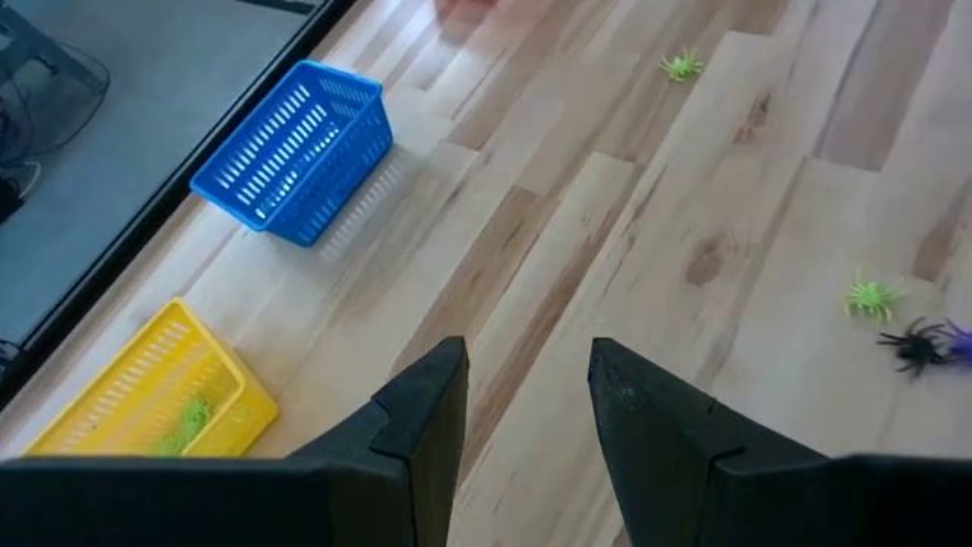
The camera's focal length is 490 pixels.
1. If this photo were printed mirror-reversed across a two-page spread, which page would the yellow basket at (176,366) be on, left or right?
A. left
B. right
B. right
2. Would the yellow basket at (176,366) be on the left or right hand side of a person looking over the camera's shoulder?
A. left
B. right
A. left
